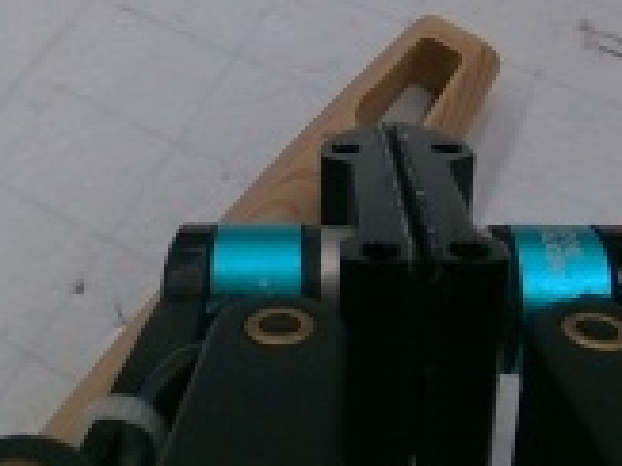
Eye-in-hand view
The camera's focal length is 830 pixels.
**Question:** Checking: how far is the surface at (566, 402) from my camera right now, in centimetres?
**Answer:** 6.1 cm.

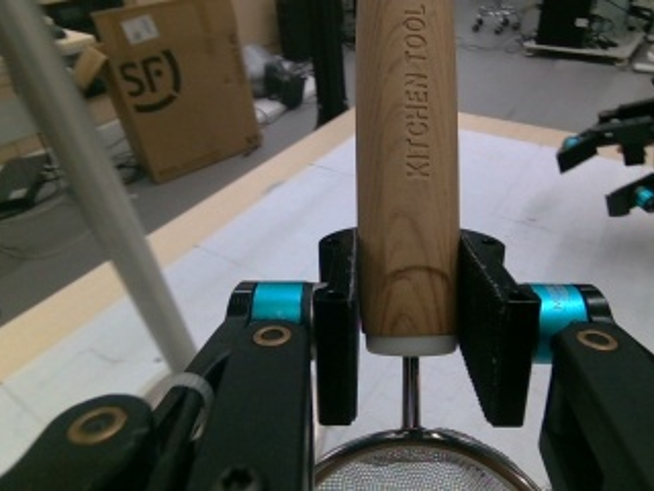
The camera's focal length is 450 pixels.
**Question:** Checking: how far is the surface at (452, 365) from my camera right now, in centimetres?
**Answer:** 33.3 cm.

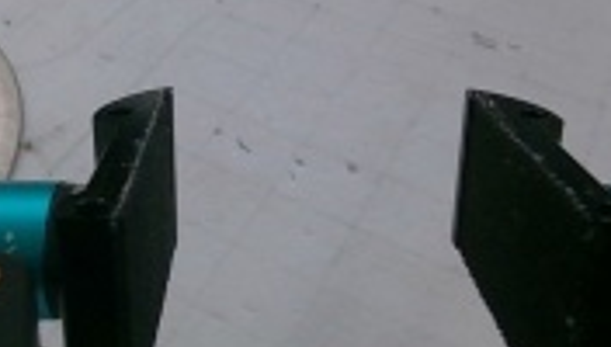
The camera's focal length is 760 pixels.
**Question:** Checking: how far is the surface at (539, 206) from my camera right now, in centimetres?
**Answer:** 8.6 cm.

